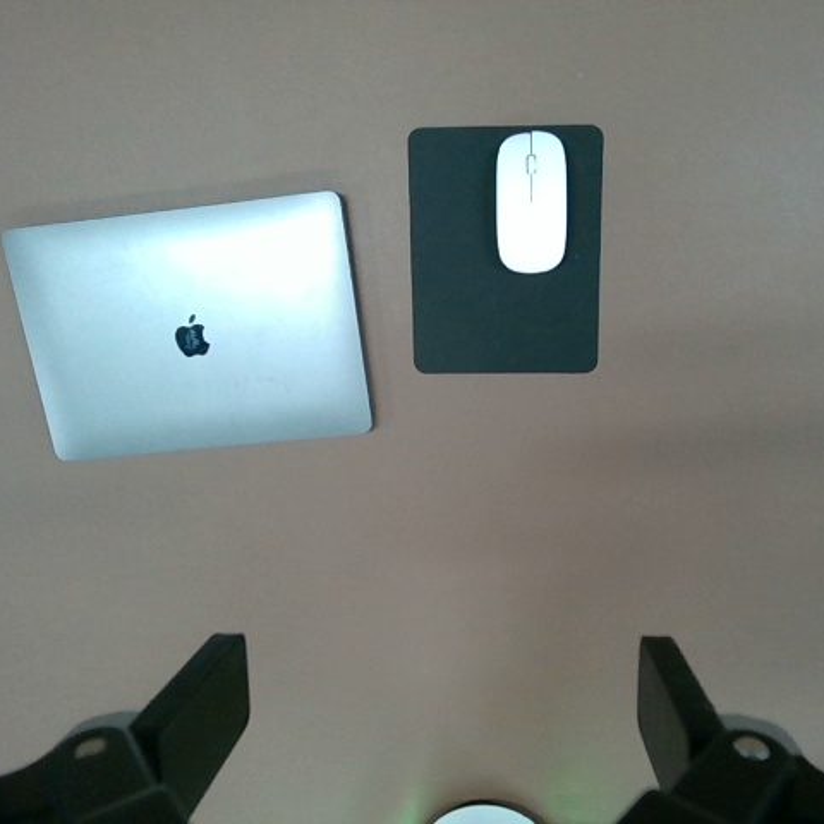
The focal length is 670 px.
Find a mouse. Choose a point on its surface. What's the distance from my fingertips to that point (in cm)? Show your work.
Where the fingertips would meet: pixel (442, 671), depth: about 16.4 cm
Mouse: pixel (531, 187), depth: about 54.8 cm
Ahead = object depth - fingertip depth = 54.8 - 16.4 = 38.4 cm
Right of the fingertips: about 4.9 cm
Down from the fingertips: about -25.3 cm
Total distance = sqrt(ahead^2 + right^2 + down^2) = sqrt(38.4^2 + 4.9^2 + (-25.3)^2) = 46.2 cm
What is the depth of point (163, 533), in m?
0.647
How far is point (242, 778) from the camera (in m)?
0.707
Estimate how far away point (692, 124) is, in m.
0.553
